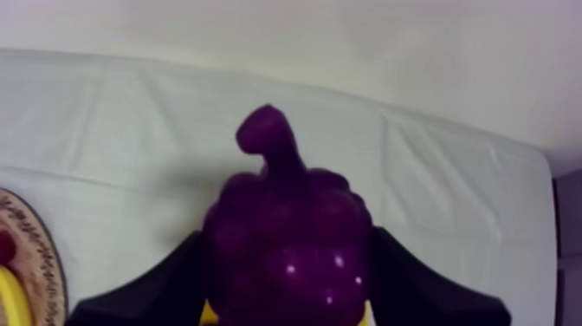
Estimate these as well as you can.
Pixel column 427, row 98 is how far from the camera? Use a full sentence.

Pixel column 427, row 98 lies at roughly 19.8 inches from the camera.

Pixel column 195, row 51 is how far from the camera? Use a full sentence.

Pixel column 195, row 51 lies at roughly 17.6 inches from the camera.

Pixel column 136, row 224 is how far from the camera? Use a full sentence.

Pixel column 136, row 224 lies at roughly 15.4 inches from the camera.

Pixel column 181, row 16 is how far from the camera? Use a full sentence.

Pixel column 181, row 16 lies at roughly 15.1 inches from the camera.

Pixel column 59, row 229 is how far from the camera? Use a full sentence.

Pixel column 59, row 229 lies at roughly 14.2 inches from the camera.

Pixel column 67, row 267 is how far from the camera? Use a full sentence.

Pixel column 67, row 267 lies at roughly 13.8 inches from the camera.

